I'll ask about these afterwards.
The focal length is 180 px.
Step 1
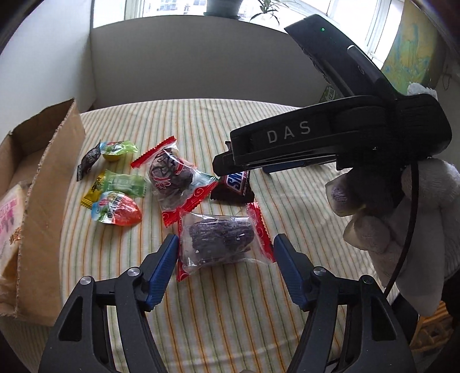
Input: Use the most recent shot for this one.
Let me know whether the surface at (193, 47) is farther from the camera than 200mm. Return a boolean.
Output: True
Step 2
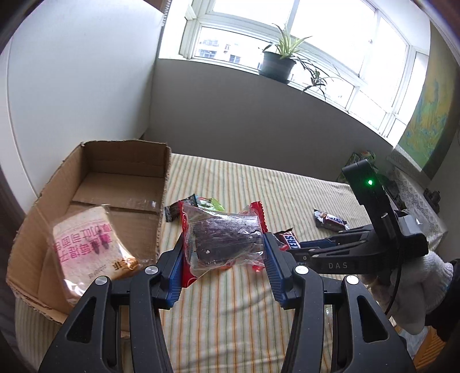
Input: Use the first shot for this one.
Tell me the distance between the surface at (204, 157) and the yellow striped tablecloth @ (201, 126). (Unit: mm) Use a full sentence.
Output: Measured point to point, the surface at (204, 157) and the yellow striped tablecloth @ (201, 126) are 63mm apart.
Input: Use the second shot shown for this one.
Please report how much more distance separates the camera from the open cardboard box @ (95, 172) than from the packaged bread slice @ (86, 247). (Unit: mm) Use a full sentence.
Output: Subtracting the depth of the packaged bread slice @ (86, 247) from that of the open cardboard box @ (95, 172) gives 127mm.
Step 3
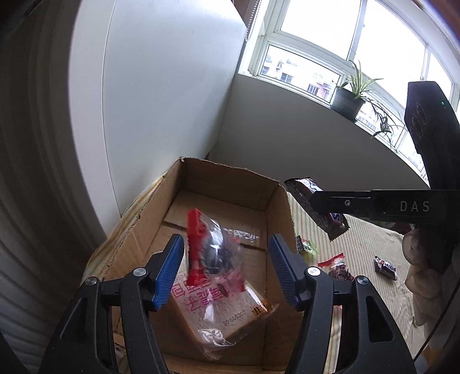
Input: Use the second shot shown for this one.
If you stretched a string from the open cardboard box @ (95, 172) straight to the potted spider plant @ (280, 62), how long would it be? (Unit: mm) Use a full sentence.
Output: Taking depth into account, the open cardboard box @ (95, 172) and the potted spider plant @ (280, 62) are 729mm apart.
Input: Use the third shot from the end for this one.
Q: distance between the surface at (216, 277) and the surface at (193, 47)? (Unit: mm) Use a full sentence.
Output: The distance of the surface at (216, 277) from the surface at (193, 47) is about 701mm.
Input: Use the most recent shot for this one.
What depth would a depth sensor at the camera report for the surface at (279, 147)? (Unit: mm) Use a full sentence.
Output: Relative to the camera, the surface at (279, 147) sits at a depth of 718mm.
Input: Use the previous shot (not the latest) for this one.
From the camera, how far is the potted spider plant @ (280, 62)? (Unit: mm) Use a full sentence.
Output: The distance from the camera to the potted spider plant @ (280, 62) is 552mm.
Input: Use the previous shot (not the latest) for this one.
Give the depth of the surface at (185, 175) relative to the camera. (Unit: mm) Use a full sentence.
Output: Seen from the camera, the surface at (185, 175) lies at a depth of 310mm.
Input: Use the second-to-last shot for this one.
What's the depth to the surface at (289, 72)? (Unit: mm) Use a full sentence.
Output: From where the picture was taken, the surface at (289, 72) is about 599mm away.
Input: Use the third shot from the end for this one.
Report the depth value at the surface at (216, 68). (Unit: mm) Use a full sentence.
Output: The estimated depth of the surface at (216, 68) from the camera is 580mm.
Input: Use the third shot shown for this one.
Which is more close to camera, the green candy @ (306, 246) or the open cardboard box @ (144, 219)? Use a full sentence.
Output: Of the green candy @ (306, 246) and the open cardboard box @ (144, 219), the camera is closer to the open cardboard box.
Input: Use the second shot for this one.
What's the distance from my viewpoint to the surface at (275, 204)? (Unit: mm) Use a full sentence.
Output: Judging by eye, the surface at (275, 204) is 311mm from the camera.
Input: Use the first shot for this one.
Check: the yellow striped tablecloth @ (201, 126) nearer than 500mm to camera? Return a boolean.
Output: True
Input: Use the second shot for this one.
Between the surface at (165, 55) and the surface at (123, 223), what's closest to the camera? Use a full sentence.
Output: In the depth comparison of the surface at (165, 55) and the surface at (123, 223), the closer one is the surface at (123, 223).
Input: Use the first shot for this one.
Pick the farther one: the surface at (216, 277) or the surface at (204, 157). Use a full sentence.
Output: Of the surface at (216, 277) and the surface at (204, 157), the one sitting further away is the surface at (204, 157).
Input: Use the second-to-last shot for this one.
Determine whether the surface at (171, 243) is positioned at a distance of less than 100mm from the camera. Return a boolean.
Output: False
